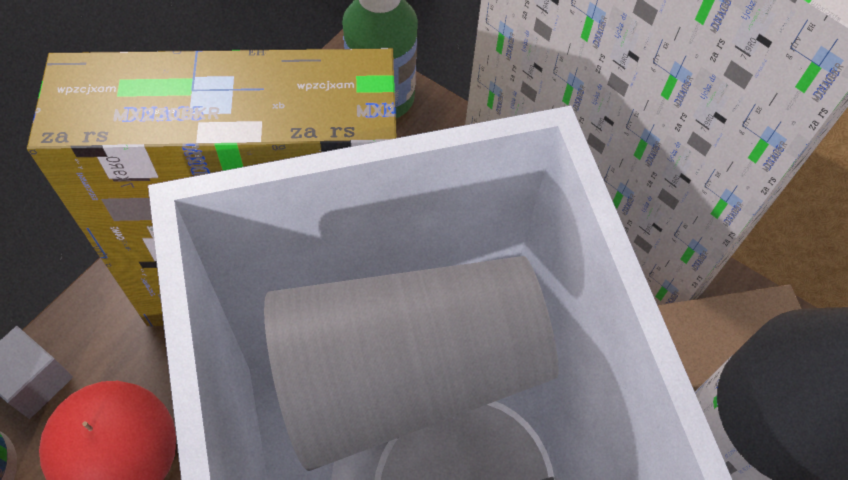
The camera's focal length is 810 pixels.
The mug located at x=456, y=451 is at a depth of 474 millimetres.
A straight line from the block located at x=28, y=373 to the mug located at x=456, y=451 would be 271 millimetres long.
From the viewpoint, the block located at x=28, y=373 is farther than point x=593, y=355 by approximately 104 millimetres.
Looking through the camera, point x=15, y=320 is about 1550 millimetres away.
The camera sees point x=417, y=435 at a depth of 469 millimetres.
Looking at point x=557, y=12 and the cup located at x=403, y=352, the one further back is point x=557, y=12.
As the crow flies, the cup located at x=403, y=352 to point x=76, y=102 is 206 millimetres.
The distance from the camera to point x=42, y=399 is 528 millimetres.
